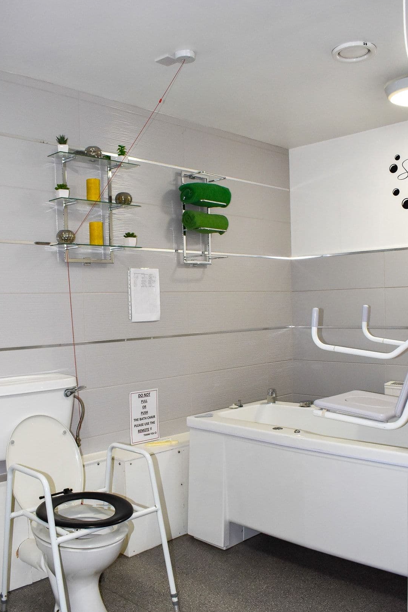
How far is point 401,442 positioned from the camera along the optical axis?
3156 mm

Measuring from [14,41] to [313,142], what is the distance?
2354 mm

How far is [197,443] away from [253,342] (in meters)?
1.09

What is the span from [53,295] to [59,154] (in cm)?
70

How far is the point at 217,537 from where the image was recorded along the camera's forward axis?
121 inches

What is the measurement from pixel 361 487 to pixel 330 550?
354 millimetres

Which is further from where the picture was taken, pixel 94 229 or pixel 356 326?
pixel 356 326

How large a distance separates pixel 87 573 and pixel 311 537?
107cm

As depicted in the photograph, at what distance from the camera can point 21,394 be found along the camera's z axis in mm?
2580

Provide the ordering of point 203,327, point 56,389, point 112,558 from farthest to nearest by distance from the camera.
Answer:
point 203,327, point 56,389, point 112,558

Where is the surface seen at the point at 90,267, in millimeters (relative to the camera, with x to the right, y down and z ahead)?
(-613, -208, 3139)

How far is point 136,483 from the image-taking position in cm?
304

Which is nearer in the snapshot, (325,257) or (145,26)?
(145,26)

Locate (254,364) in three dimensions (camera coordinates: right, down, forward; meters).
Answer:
(0.36, 0.42, 4.10)

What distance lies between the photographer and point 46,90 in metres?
2.96

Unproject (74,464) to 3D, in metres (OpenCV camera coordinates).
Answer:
(-0.62, 0.75, 2.74)

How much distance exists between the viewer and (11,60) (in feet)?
8.82

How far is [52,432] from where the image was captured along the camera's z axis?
2683 mm

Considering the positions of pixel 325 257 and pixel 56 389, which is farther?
pixel 325 257

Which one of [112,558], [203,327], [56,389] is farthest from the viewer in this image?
[203,327]

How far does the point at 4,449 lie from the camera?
2.55 metres

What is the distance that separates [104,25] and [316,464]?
83.0 inches

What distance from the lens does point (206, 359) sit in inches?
148
